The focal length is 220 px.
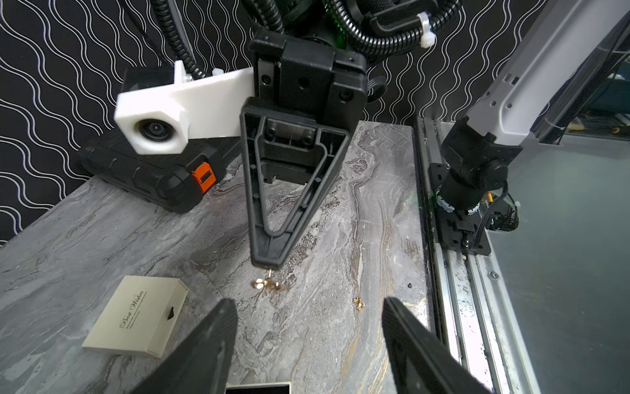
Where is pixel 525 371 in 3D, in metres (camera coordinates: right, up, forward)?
(0.246, -0.199, 0.252)

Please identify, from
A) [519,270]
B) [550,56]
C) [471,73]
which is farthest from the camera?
[471,73]

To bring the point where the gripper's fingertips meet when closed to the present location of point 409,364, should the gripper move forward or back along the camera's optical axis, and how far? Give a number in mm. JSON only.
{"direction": "back", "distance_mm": 20}

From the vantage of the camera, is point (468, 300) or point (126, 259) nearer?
point (468, 300)

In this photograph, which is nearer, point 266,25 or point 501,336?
point 266,25

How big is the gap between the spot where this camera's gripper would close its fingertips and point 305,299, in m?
0.24

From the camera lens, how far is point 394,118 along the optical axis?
66.0 cm

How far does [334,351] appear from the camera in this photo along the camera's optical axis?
0.891 feet

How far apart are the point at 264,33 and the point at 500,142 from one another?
322 millimetres

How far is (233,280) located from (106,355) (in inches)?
6.43

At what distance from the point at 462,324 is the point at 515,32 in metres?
0.59

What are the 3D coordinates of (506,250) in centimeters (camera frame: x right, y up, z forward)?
(31.6, -9.6, 35.4)

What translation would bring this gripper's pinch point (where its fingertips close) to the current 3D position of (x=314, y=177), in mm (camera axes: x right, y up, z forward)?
(2, 55, 25)

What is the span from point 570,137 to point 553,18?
0.53 m

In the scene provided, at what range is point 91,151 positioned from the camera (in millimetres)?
437

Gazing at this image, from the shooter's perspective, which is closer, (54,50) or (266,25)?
(266,25)

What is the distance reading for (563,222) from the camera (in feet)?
1.27

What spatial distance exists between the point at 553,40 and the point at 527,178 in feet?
1.09

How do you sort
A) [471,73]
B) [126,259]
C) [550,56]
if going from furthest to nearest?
[471,73], [126,259], [550,56]

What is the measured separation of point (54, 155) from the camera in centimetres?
45.4

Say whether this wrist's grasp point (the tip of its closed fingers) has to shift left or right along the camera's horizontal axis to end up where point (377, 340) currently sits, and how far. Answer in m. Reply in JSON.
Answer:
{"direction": "right", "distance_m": 0.084}

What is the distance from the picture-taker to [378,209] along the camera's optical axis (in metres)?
0.42

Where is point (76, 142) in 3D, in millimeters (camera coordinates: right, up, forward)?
(-521, 89, 488)

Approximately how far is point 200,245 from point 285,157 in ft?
1.02

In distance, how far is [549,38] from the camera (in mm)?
230

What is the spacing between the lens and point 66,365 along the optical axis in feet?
0.88

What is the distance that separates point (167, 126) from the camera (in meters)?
0.14
